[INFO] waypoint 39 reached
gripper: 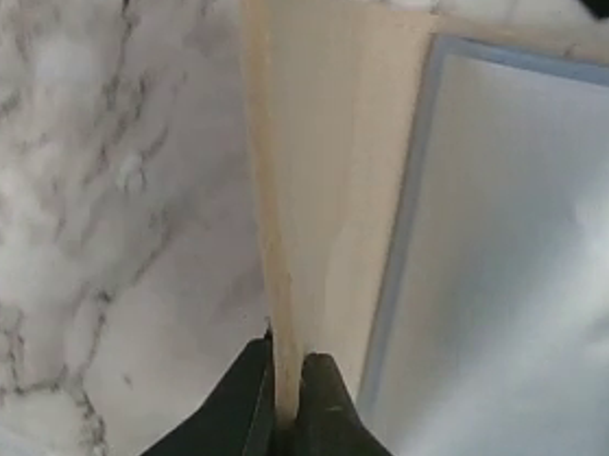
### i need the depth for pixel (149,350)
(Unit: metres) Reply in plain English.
0.173m or so.

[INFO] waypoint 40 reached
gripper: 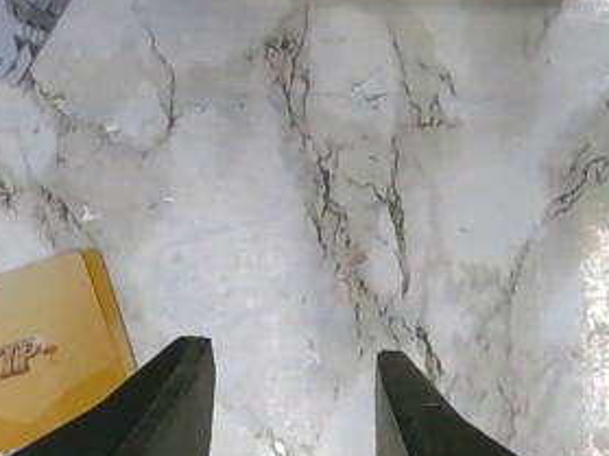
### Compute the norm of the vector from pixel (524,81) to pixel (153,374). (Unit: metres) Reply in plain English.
Roughly 0.163m.

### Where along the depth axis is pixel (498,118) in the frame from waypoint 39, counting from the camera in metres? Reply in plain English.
Close to 0.162m.

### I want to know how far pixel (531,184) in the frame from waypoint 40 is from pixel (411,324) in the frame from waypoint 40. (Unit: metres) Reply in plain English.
~0.055m

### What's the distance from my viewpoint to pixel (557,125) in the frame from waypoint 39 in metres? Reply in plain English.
It's about 0.160m away.

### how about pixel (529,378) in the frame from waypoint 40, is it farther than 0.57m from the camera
no

